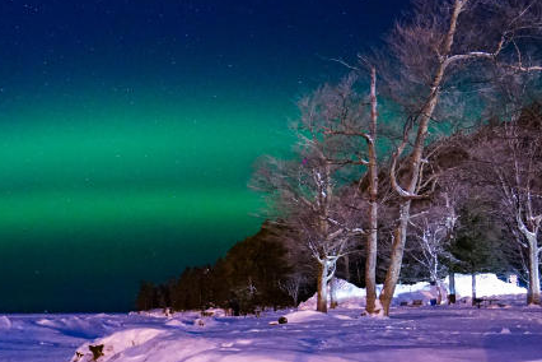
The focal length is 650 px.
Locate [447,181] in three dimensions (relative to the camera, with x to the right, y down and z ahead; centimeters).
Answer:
(716, 3, 2791)

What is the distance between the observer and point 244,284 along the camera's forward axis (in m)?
66.8

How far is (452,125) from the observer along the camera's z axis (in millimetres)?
21188

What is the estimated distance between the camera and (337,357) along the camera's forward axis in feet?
32.1

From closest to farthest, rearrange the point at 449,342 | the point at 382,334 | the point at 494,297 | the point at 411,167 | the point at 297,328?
the point at 449,342
the point at 382,334
the point at 297,328
the point at 411,167
the point at 494,297

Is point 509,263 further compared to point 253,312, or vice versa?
point 509,263

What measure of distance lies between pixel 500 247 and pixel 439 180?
141ft

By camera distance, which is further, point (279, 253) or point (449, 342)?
point (279, 253)

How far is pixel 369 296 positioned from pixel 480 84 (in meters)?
8.01

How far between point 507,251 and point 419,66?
5120 centimetres

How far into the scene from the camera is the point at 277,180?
3345cm

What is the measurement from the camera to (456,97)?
2047 cm

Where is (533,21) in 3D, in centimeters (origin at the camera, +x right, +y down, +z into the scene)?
(554, -340, 1467)

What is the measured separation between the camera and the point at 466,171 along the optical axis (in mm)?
22203

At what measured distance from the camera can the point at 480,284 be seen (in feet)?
185

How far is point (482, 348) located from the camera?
408 inches

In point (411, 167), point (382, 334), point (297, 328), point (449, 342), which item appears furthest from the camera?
point (411, 167)

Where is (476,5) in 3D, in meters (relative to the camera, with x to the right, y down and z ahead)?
(5.51, -4.74, 18.48)

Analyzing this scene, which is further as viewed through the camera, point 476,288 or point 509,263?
point 509,263

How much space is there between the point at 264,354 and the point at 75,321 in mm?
34575

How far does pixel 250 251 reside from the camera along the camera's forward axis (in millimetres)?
71731

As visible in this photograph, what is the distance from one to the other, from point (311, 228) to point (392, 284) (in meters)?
13.7

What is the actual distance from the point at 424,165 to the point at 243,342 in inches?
496
